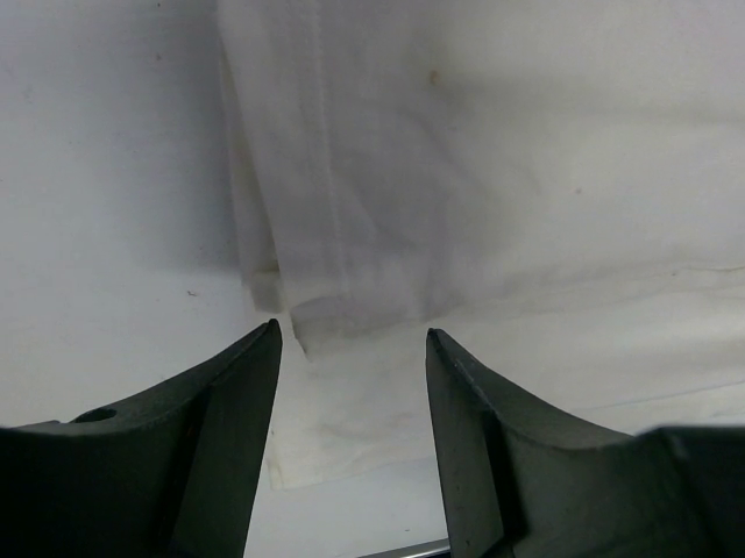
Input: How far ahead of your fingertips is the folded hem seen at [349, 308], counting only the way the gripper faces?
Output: ~2.2 centimeters
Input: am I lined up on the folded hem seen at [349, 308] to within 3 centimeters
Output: yes
